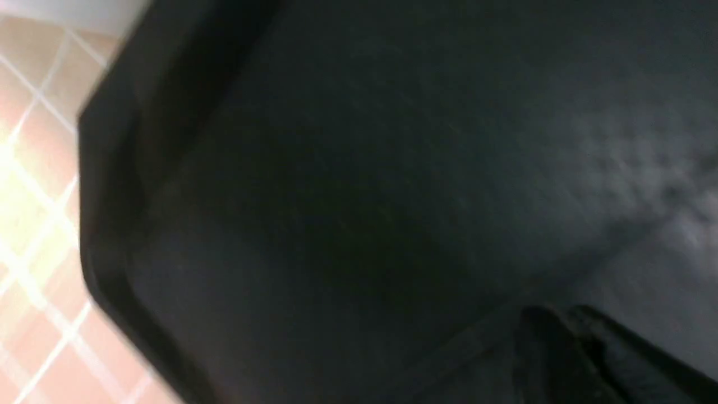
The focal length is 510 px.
Would the spot at (x=446, y=38) be farther from the viewpoint than the spot at (x=44, y=299)? Return a boolean.
false
Judging from the image, how far is the spot at (x=446, y=38) from the spot at (x=478, y=78) (millimetres)? Tell me briefly.
Just about 20 mm.
Let me know the depth of the spot at (x=468, y=360). Answer in millimetres. Tell me briefly.
202 mm or so.
Which has the larger depth value, the spot at (x=159, y=111) or the spot at (x=478, y=78)? Tell me briefly.
The spot at (x=159, y=111), by depth.
How far away from the viewer does the spot at (x=136, y=249) sit (millimetres)? Tell me briefly.
Looks like 240 mm.
Guess how far the spot at (x=675, y=317) is from the lens. Answer in millimetres. Tell me briefly.
180 mm or so.
